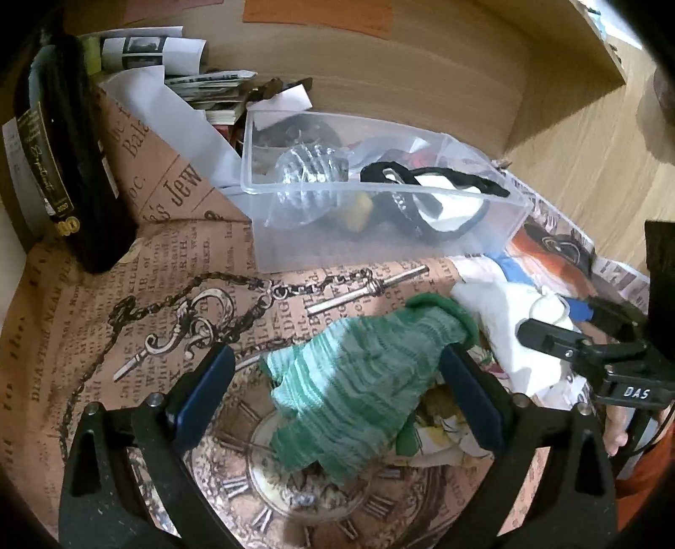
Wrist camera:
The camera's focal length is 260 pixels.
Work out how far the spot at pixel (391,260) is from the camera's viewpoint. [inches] Maybe 8.1 in.
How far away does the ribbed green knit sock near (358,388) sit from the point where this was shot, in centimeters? Around 9.8 cm.
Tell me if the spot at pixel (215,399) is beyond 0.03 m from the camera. Yes.
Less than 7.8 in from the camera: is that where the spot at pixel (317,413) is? Yes.
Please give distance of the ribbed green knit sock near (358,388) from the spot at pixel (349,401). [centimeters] Roughly 0.6 cm in a straight line.
